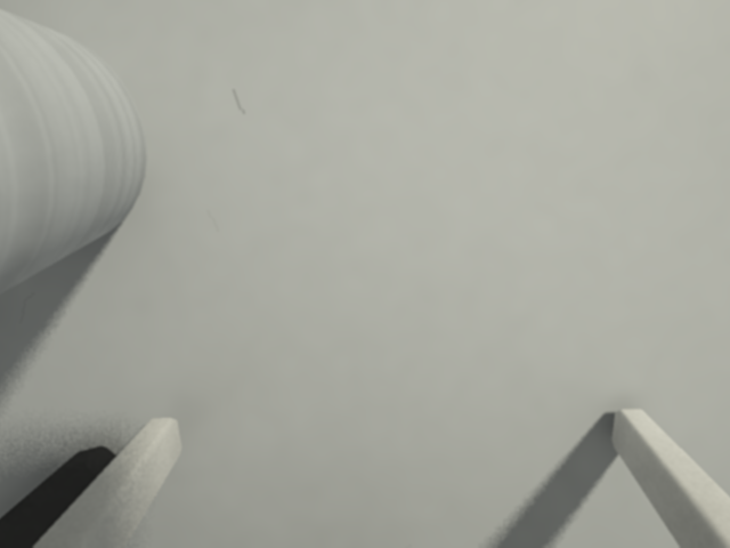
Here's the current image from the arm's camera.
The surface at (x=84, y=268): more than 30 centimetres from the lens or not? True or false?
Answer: False
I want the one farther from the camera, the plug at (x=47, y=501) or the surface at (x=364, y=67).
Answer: The plug at (x=47, y=501)
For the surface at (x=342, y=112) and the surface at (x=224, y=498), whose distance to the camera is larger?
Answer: The surface at (x=224, y=498)
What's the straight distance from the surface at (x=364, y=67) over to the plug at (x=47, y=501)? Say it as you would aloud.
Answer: Thirteen centimetres
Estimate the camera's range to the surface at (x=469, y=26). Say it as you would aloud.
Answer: Ten centimetres
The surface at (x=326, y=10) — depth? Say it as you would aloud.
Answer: Ten centimetres
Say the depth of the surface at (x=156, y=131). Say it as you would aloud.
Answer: Eleven centimetres
